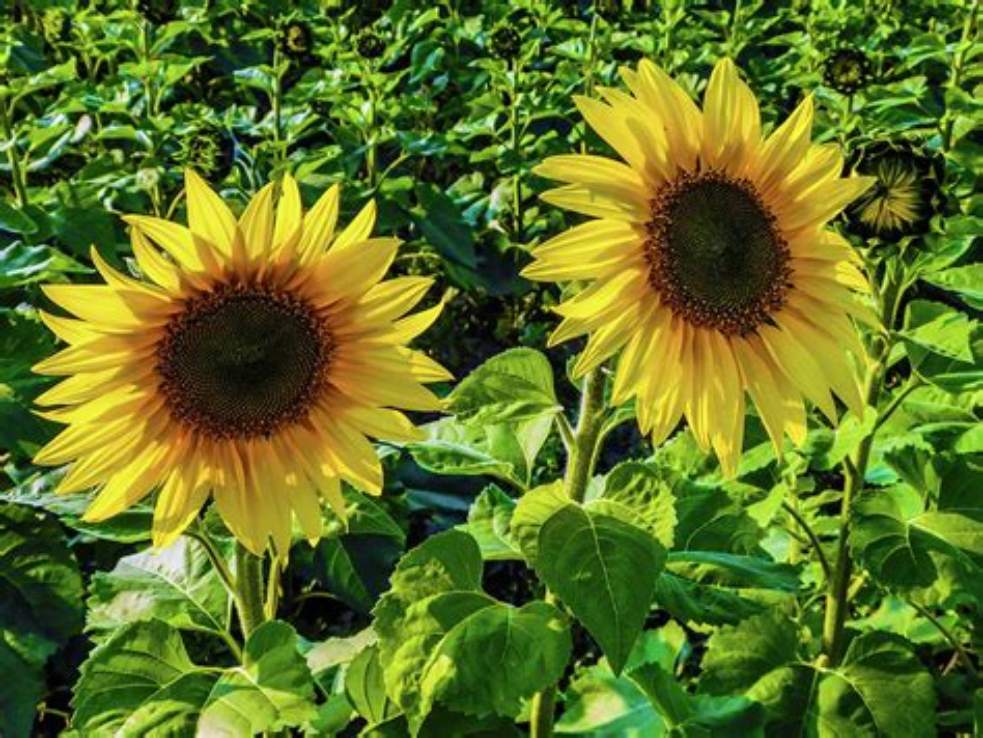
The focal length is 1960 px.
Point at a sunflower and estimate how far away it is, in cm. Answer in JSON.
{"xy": [239, 365], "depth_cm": 106.5}
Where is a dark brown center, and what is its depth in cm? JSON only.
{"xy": [243, 361], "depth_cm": 106.3}
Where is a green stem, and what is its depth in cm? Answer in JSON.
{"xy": [517, 154], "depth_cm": 212.7}
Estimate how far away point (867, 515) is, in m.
1.23
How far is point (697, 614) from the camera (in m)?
1.10
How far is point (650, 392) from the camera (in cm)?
105.0
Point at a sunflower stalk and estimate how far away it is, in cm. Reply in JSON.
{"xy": [857, 477], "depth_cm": 128.0}
